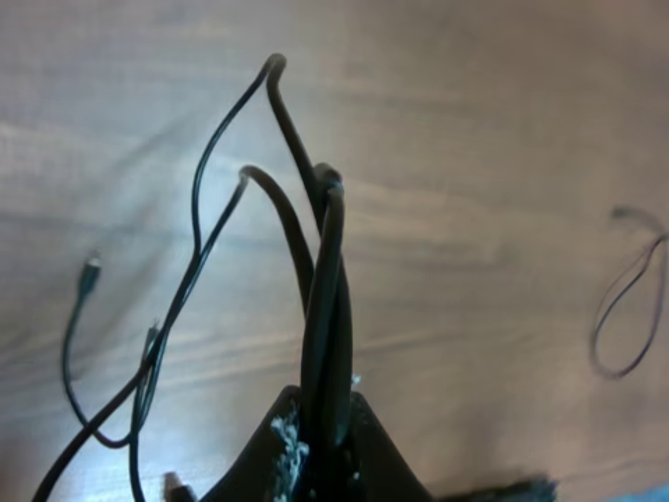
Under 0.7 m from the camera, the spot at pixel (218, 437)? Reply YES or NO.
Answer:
YES
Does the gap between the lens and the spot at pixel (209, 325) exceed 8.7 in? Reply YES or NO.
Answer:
YES
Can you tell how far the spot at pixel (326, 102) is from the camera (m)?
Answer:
0.469 m
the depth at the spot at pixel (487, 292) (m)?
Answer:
0.581 m
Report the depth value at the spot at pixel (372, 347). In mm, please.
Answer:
507 mm
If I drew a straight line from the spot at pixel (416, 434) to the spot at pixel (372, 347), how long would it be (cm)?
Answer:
12.7 cm
